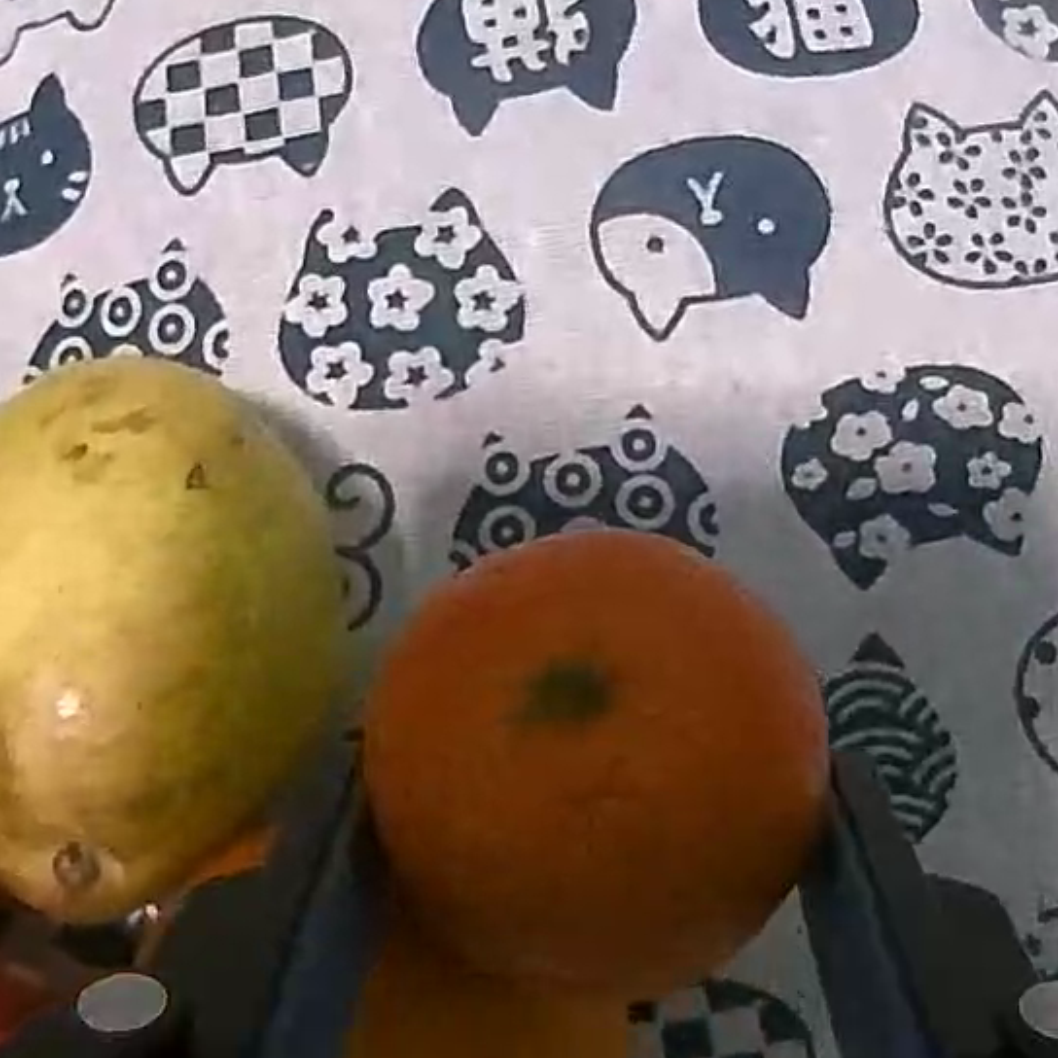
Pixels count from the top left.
### To get to the yellow fruit at x=107, y=570 in this view, which way must the smooth round orange fruit at x=594, y=730 slide, left or right?
1: right
2: left
2

### Is the smooth round orange fruit at x=594, y=730 skinnier than 2.6 in?
1: No
2: Yes
2

